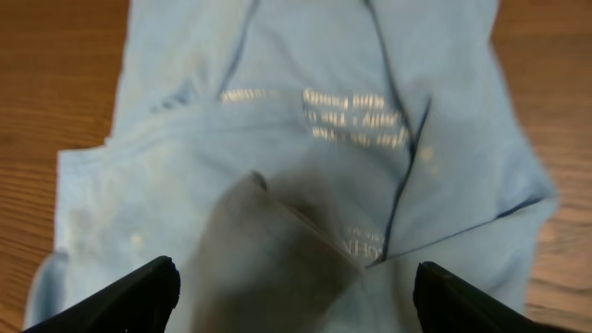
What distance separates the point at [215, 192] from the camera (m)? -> 0.149 m.
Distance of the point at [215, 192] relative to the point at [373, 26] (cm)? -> 11.3 cm.
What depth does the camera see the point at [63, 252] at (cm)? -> 19.8 cm.
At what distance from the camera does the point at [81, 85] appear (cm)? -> 24.1 cm.
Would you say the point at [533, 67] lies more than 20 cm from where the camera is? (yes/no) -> No.
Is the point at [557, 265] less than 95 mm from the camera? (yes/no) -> No.
